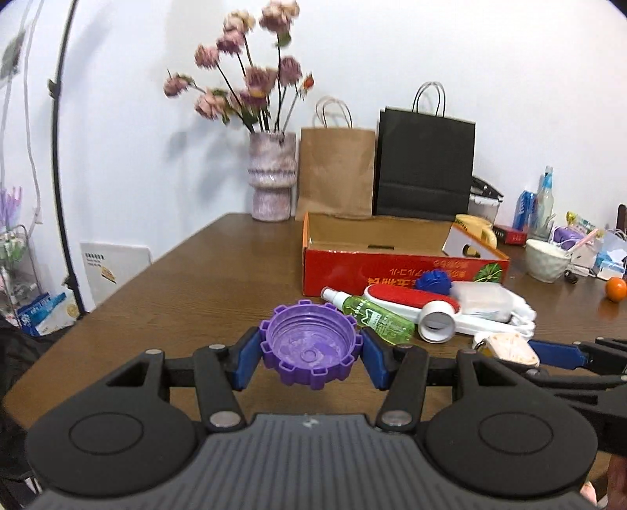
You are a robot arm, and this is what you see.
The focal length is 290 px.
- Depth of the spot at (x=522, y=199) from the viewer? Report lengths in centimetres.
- around 74.7 cm
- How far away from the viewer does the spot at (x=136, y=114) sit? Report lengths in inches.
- around 31.3 in
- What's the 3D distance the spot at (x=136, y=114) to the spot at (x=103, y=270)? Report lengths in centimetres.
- around 67.4 cm
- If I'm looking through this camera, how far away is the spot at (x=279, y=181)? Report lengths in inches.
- around 28.8 in
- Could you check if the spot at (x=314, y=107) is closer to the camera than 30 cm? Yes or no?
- no
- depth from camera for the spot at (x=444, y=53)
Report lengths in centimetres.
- around 63.9 cm
